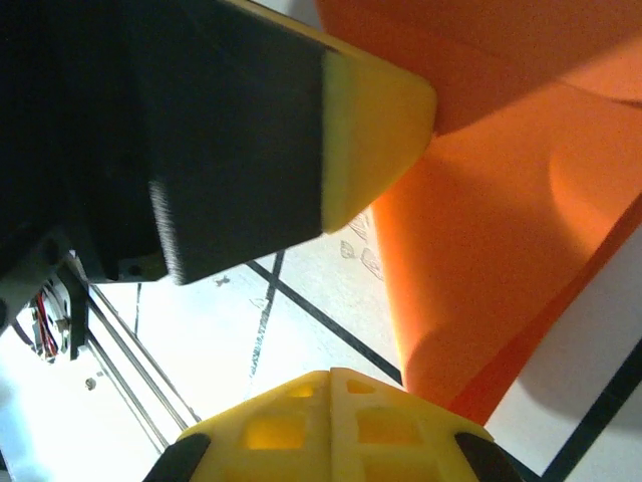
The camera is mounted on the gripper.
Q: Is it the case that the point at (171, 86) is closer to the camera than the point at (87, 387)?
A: Yes.
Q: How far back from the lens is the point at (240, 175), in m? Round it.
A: I'd estimate 0.07 metres.
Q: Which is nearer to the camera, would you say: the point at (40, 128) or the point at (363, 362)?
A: The point at (40, 128).
